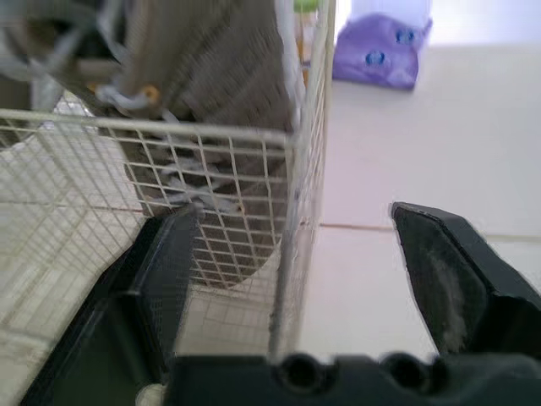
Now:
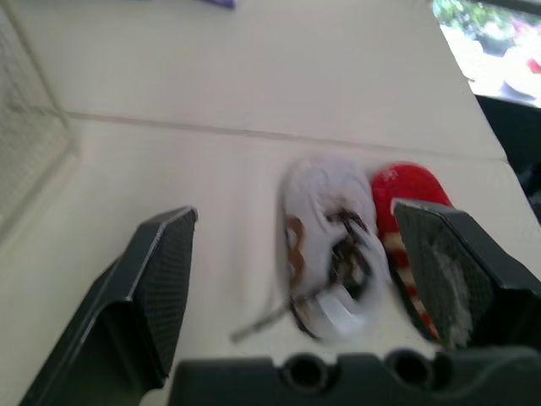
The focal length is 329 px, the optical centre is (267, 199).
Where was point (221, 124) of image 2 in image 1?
hidden
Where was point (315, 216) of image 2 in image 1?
out of view
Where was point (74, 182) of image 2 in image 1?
[320, 303]
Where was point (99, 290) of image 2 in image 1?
on the gripper
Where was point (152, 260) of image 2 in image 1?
on the gripper
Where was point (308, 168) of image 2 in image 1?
out of view
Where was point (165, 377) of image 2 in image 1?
on the gripper
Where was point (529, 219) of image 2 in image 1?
out of view
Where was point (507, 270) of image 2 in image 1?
on the gripper
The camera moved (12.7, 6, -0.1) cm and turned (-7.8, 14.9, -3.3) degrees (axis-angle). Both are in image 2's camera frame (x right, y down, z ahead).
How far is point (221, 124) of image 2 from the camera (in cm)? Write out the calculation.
Match in image 1: hidden, so can't triangulate
Depth ≈ 32.8 cm
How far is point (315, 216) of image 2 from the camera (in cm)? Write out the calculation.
Match in image 1: out of view, so can't triangulate
Depth ≈ 24.4 cm
